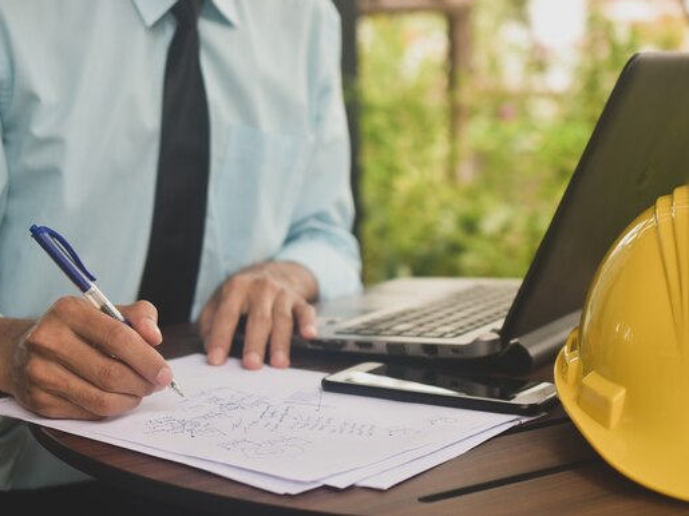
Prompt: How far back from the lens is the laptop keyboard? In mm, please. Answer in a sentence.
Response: The z-distance from the camera to the laptop keyboard is 1143 millimetres.

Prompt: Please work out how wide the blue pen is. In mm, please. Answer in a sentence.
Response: Width-wise, the blue pen comes in at 12 millimetres.

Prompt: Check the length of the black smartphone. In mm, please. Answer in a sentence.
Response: The longest visible dimension of the black smartphone is 145 millimetres.

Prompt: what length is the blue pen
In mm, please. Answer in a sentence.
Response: At its longest, the blue pen measures roughly 139 millimetres.

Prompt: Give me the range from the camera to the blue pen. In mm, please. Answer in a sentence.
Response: From the lens, the blue pen is about 952 millimetres away.

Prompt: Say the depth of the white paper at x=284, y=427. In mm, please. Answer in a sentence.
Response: The photo places the white paper at x=284, y=427 at a depth of 912 millimetres.

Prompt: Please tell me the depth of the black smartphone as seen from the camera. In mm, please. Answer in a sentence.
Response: The camera's distance to the black smartphone comes out to 963 millimetres.

